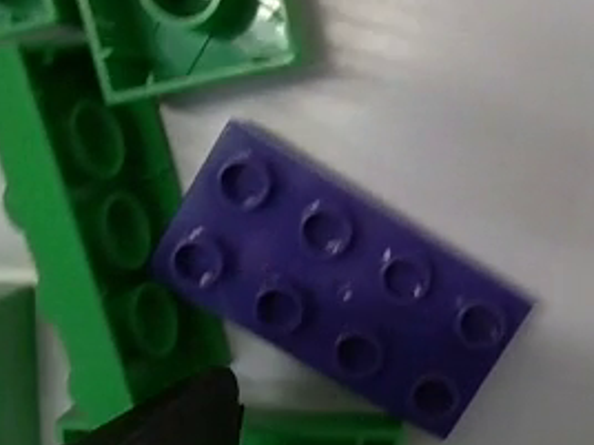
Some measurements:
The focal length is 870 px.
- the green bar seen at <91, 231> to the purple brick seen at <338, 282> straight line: 0.040 m
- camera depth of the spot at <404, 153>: 0.162 m
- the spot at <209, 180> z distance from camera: 0.154 m
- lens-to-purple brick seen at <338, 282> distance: 0.152 m
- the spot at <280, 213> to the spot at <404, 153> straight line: 0.027 m
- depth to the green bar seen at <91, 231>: 0.147 m
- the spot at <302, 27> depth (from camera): 0.151 m
